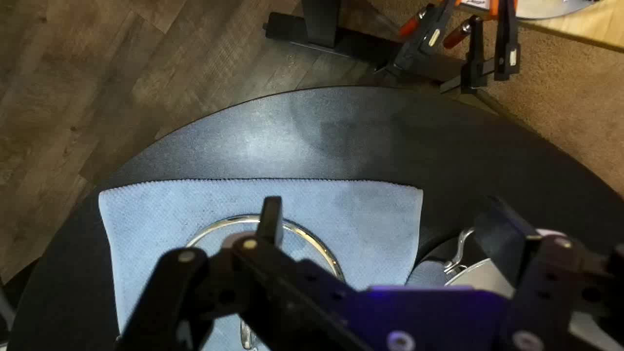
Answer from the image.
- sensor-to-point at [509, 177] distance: 47.2 cm.
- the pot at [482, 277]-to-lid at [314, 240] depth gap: 6.4 cm.
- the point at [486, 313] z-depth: 8.8 cm.
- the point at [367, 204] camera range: 47.9 cm.
